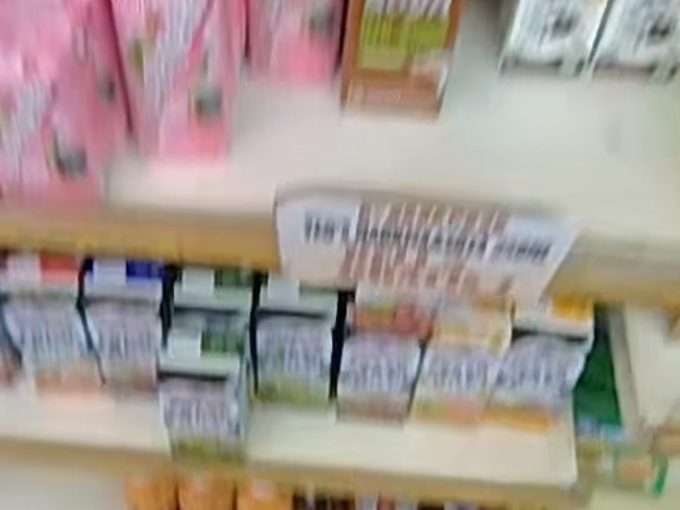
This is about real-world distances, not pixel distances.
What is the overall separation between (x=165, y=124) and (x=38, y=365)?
0.994 feet

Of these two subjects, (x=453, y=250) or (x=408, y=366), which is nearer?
(x=453, y=250)

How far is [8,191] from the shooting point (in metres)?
0.454

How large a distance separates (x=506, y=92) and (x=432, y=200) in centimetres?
16.6

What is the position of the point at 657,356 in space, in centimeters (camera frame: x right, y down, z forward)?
(21.4, 6.8, 64.1)

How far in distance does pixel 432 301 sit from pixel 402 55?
6.57 inches

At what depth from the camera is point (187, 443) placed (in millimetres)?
664

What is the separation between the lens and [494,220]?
0.401 meters

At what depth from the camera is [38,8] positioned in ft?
1.295

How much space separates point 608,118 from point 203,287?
28.1cm

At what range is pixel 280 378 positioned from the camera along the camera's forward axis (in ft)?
2.247

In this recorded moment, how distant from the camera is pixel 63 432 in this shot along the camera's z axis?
74.6 centimetres

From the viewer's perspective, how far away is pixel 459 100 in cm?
53.1

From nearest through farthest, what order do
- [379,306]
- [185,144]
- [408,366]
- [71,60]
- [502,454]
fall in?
1. [71,60]
2. [185,144]
3. [379,306]
4. [408,366]
5. [502,454]

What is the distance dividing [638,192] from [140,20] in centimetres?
27.7

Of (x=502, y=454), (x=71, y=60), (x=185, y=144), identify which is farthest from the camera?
(x=502, y=454)

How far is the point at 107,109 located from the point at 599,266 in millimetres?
257

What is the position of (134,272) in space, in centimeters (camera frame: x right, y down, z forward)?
(-14.0, 1.2, 63.9)

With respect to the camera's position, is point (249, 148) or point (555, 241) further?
point (249, 148)

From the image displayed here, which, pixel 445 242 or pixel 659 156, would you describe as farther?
pixel 659 156

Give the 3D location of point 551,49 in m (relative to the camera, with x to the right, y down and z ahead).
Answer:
(0.118, -0.115, 0.528)

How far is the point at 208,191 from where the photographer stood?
0.498 meters

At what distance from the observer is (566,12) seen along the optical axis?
50.7 centimetres
